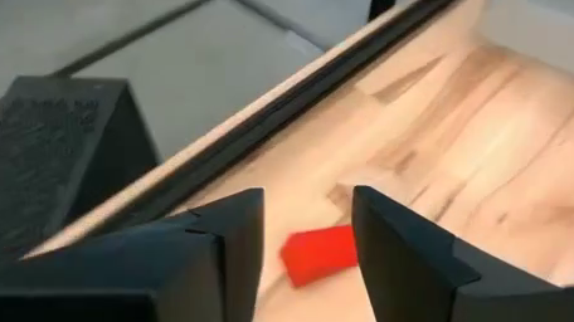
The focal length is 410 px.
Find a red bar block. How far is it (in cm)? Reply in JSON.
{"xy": [317, 252], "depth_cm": 28.5}
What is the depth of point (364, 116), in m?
0.380
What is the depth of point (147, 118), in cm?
153.1
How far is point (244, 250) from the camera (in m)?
0.077
